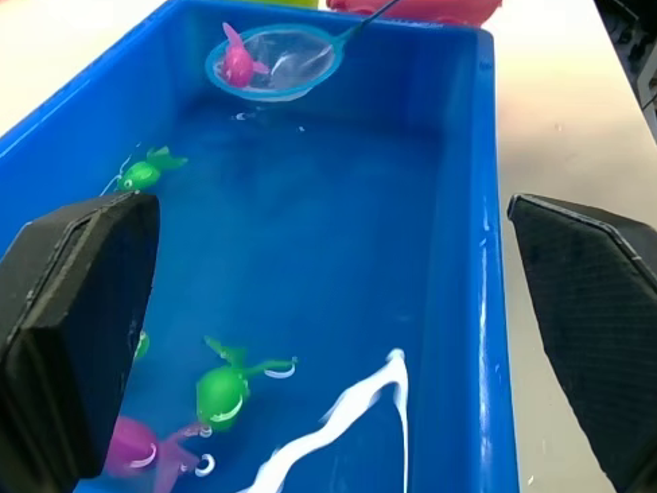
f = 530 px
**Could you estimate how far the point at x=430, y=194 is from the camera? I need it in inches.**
11.6 in from the camera.

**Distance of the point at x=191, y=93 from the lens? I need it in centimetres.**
33.4 cm, roughly.

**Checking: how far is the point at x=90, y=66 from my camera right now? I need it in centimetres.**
The camera is 25.5 cm from the point at x=90, y=66.

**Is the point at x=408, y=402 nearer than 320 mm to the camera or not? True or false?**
True.

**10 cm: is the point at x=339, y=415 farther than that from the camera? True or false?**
True.

